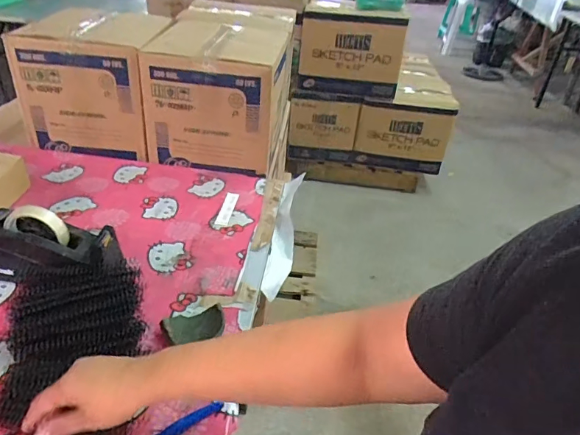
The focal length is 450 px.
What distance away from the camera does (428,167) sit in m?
2.360

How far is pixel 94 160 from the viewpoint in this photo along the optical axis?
101.6 cm

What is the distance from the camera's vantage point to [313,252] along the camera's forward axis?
5.902ft

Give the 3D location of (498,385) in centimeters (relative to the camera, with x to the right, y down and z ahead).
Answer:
(11.1, 8.9, 24.3)

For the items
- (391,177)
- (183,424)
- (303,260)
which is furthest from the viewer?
(391,177)

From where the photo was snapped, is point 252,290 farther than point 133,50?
No

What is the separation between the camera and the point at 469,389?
0.264m

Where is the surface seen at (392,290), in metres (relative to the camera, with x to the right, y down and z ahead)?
(0.392, 0.279, 1.735)

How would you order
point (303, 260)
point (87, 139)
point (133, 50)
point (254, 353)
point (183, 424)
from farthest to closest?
point (303, 260) → point (87, 139) → point (133, 50) → point (183, 424) → point (254, 353)

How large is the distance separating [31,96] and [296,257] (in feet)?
3.477

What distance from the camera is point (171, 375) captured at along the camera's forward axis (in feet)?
1.443

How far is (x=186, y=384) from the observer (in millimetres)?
436

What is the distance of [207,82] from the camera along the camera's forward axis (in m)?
0.916

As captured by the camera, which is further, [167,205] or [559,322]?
[167,205]

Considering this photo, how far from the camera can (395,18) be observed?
191.8cm

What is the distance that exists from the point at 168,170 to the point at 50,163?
10.16 inches

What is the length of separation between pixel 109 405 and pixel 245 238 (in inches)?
17.18

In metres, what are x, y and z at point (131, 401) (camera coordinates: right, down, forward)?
(-0.157, 0.182, 0.439)

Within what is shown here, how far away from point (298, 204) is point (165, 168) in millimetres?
1199

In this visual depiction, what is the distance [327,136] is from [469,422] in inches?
79.58

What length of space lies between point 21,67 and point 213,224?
1.709 ft

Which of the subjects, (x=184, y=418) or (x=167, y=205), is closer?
(x=184, y=418)

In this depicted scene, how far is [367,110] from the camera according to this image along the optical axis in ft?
6.960
